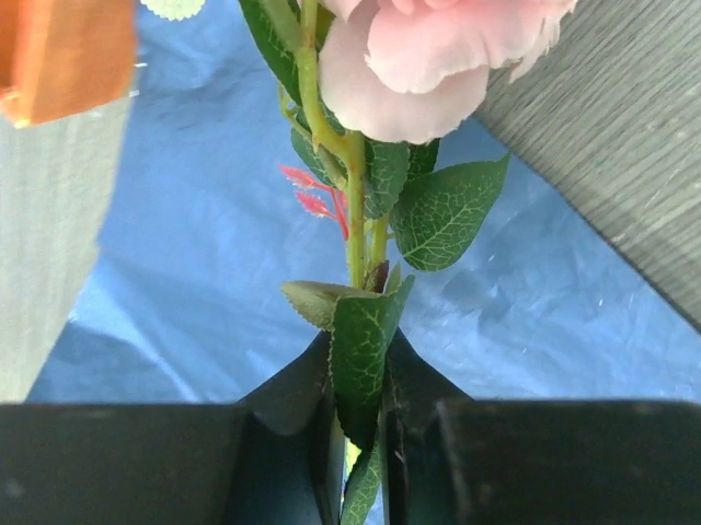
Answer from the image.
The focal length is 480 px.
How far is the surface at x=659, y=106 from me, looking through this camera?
Approximately 12.7cm.
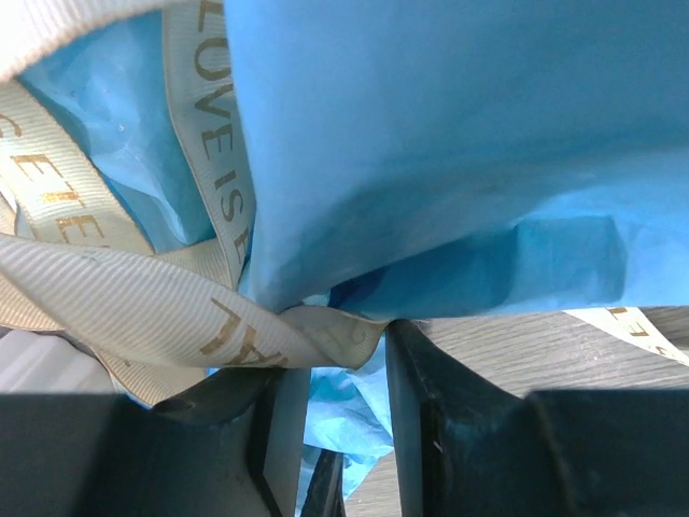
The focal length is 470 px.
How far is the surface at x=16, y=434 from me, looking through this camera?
Approximately 3.3cm.
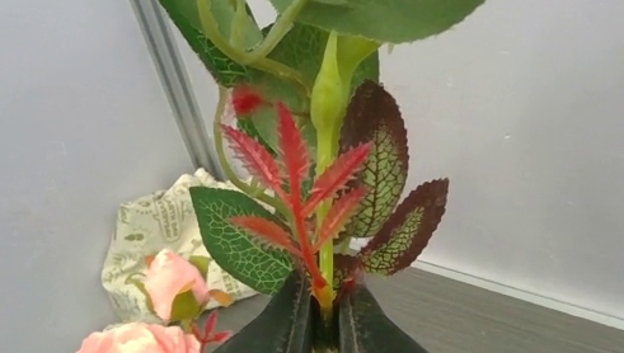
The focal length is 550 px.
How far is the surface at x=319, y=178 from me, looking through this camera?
Approximately 11.4cm.
